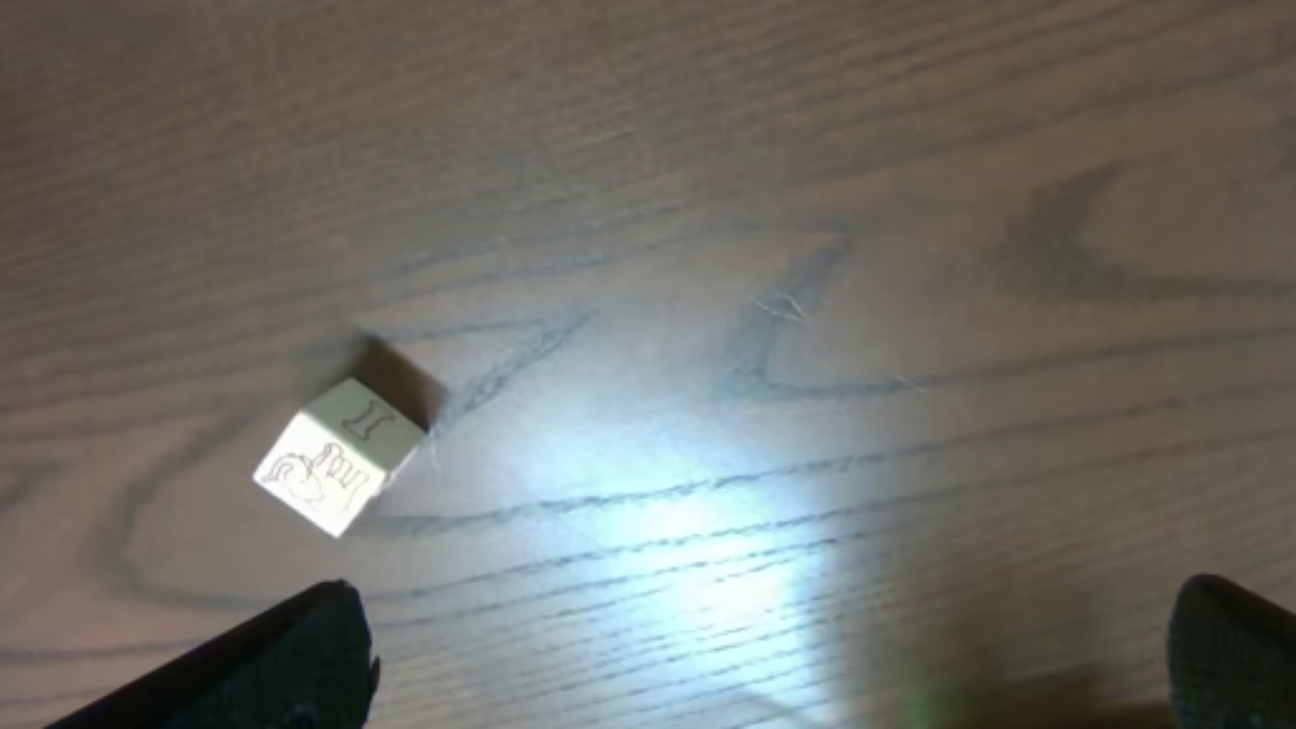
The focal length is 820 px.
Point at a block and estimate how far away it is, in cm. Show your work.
Position in the image: (345, 446)
Edge pixels: (294, 509), (381, 401)
Size in pixels = sqrt((381 - 294)**2 + (509 - 401)**2) = 139 px
Real size ~ 3.9 cm
Distance from the camera = focal length * real size / size in pixels = 820 * 3.9 / 139 = 23.0 cm
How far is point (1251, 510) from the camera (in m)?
0.26
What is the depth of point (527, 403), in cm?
26.0
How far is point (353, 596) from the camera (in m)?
0.09
